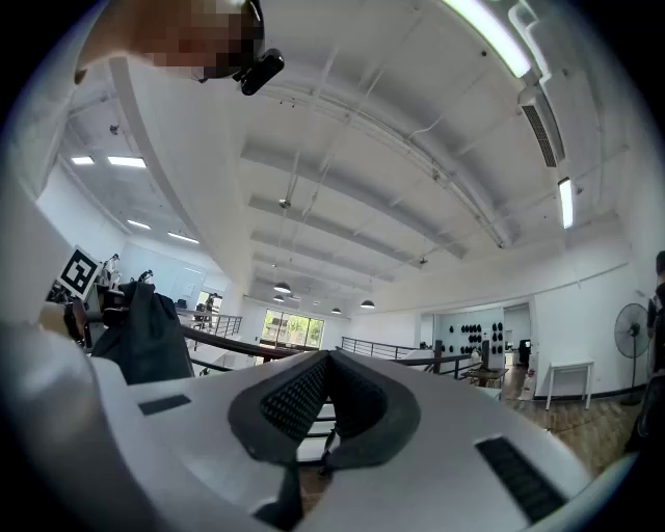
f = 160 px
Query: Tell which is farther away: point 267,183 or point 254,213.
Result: point 254,213
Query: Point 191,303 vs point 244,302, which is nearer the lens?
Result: point 191,303
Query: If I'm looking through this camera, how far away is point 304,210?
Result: approximately 3.5 metres
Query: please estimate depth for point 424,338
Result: approximately 5.4 metres
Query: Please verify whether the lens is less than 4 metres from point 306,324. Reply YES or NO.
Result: NO
